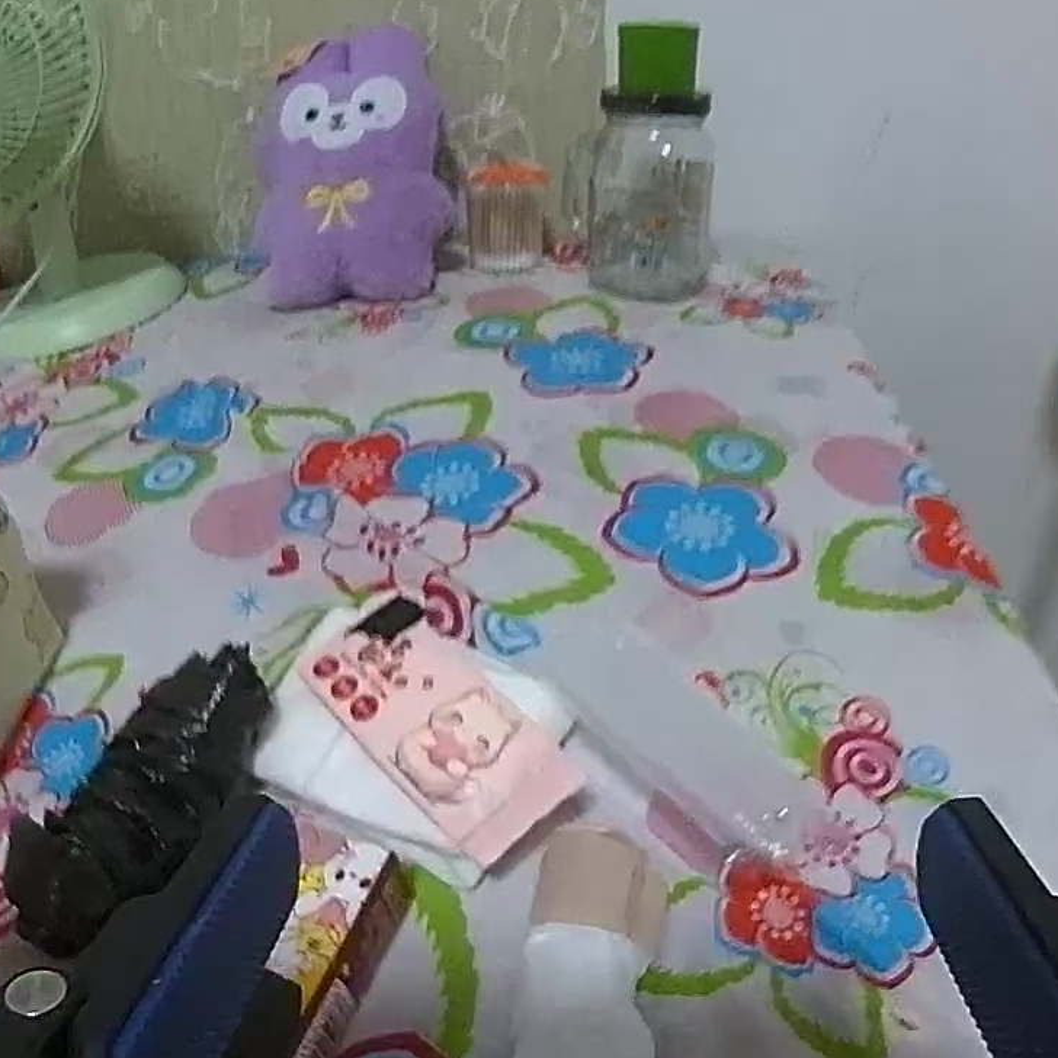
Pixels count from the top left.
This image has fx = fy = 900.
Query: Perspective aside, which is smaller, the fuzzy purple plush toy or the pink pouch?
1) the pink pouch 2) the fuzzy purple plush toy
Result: 1)
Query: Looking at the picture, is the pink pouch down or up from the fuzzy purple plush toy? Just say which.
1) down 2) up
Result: 1)
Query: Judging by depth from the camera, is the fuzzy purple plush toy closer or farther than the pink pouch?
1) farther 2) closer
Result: 1)
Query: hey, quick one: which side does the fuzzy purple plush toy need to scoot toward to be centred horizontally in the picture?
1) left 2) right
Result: 2)
